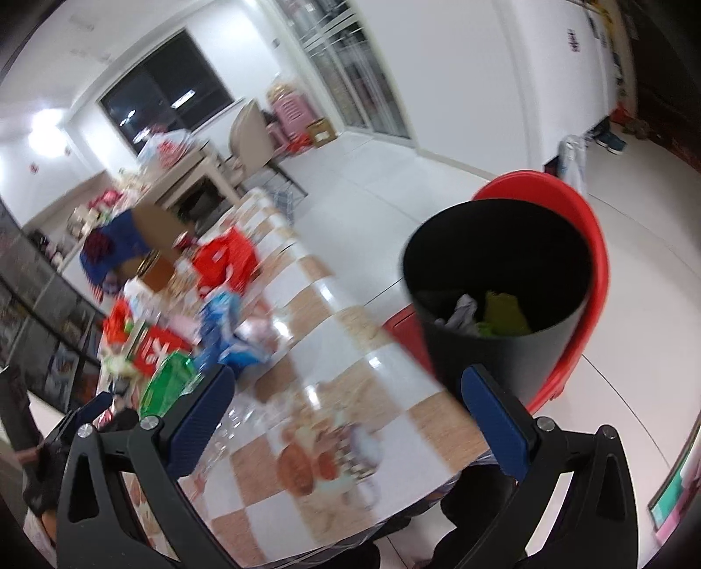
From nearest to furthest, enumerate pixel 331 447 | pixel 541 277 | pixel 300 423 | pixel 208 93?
pixel 331 447
pixel 300 423
pixel 541 277
pixel 208 93

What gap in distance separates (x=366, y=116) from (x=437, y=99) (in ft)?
3.48

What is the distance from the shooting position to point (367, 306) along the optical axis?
3.367ft

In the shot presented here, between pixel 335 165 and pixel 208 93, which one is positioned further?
pixel 208 93

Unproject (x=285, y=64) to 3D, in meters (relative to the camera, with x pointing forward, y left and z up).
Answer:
(2.172, 0.689, 2.496)

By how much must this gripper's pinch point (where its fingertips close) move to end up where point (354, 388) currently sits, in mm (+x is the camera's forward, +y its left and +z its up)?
(93, -5, -50)

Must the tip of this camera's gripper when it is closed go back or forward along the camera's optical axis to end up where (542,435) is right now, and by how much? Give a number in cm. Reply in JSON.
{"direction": "back", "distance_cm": 7.4}

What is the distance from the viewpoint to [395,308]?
0.96 m

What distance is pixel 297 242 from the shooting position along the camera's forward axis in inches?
16.76

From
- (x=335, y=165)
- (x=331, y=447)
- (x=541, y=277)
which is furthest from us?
(x=335, y=165)

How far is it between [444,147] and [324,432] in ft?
4.97

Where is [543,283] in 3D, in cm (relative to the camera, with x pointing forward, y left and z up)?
(30.1, -27.0, 0.7)

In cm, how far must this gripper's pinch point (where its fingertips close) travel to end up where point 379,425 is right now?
9.7

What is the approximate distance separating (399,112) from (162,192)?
1.54m

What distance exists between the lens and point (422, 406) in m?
0.19

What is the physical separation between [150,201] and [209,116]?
7.056 ft

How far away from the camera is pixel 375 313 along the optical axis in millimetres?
988

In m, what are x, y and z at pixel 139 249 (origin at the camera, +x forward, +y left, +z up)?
(0.890, 0.879, 0.165)

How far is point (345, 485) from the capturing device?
17.2 cm

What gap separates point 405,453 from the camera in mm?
168

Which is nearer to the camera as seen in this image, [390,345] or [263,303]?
[390,345]

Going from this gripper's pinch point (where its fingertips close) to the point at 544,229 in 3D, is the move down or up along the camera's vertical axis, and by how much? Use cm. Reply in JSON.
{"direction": "up", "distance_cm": 11.0}

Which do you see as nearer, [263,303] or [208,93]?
[263,303]

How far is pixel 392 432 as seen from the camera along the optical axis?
18.3 cm

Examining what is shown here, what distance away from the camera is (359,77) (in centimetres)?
153.5

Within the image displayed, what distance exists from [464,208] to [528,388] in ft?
0.78

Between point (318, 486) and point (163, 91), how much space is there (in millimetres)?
3753
